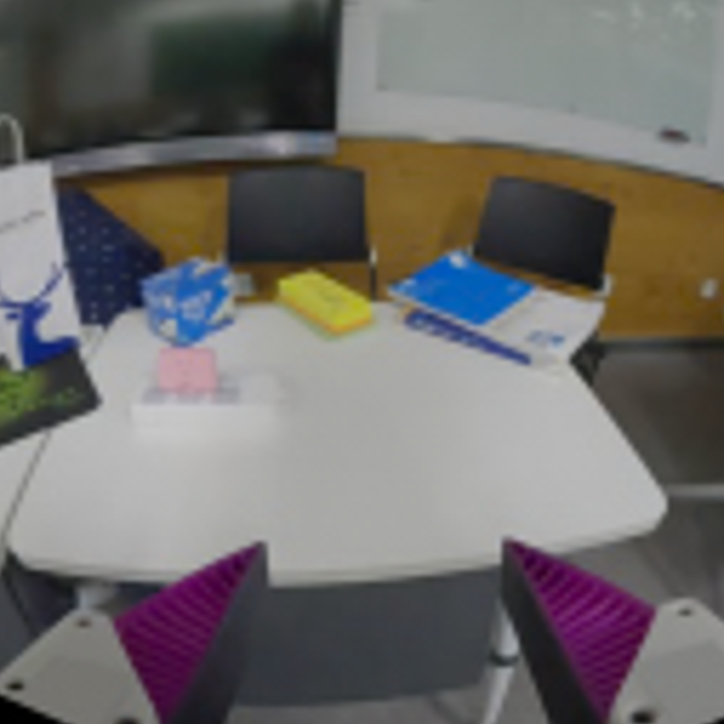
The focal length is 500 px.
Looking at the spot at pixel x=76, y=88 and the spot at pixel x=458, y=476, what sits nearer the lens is the spot at pixel x=458, y=476.
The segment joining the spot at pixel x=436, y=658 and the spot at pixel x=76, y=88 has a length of 1800 millimetres.
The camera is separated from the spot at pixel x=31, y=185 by 539 millimetres.
